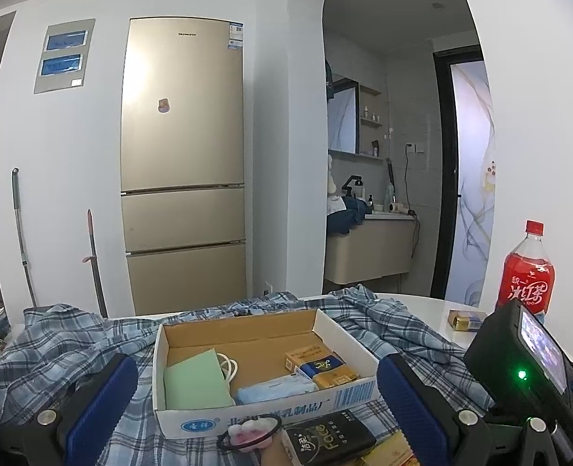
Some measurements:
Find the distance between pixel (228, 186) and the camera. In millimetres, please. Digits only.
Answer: 1211
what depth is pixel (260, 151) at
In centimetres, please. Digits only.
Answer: 168.9
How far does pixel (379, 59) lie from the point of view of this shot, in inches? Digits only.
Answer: 85.2
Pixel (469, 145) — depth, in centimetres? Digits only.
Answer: 169.4
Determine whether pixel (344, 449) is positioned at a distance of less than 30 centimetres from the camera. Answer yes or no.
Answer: Yes
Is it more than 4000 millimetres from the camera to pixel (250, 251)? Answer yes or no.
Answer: No
